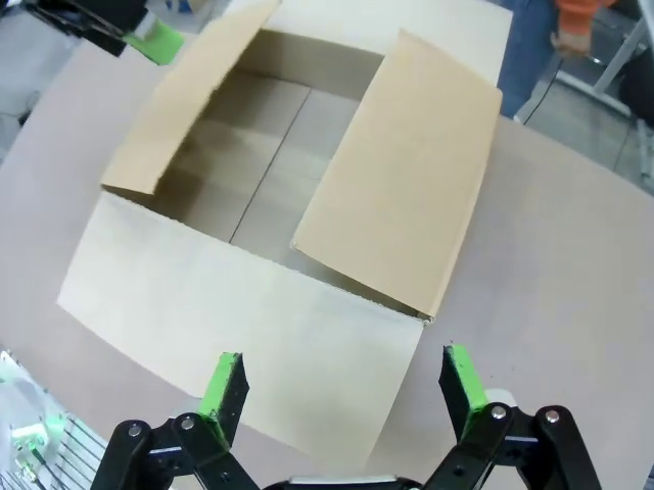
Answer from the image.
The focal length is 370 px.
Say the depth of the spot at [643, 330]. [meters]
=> 0.34 meters
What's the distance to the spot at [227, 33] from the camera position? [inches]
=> 13 inches
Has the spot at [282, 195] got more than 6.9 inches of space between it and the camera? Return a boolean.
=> True
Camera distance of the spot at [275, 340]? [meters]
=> 0.28 meters
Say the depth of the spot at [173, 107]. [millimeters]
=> 309 millimeters
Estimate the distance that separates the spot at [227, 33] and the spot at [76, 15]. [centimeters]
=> 21 centimeters
